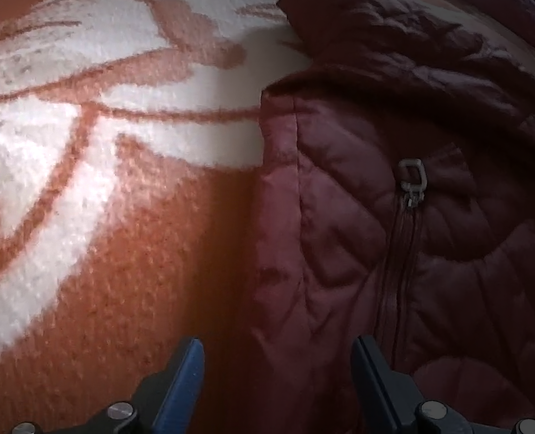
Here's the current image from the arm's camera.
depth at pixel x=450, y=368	13.7 centimetres.
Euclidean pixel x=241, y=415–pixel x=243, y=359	2.3 centimetres.
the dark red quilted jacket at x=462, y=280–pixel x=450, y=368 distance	5.1 centimetres.
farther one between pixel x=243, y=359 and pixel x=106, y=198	Pixel x=106, y=198.
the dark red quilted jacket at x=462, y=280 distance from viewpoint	16.4 centimetres.
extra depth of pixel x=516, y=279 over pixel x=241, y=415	6.0 centimetres.
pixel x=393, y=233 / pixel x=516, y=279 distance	9.7 centimetres.
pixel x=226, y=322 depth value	16.1 centimetres.
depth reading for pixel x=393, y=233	17.2 centimetres.
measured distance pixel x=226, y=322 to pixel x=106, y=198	9.3 centimetres.
